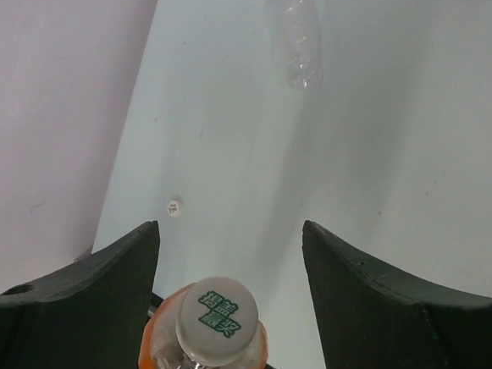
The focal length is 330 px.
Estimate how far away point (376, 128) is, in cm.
43.2
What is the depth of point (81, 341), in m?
0.076
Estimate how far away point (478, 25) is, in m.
0.381
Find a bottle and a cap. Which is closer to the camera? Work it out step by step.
Bottle: at (291, 4), depth ~ 53.8 cm
Cap: at (218, 315), depth ~ 13.0 cm
Depths: 13.0 < 53.8
Closer to the camera: cap
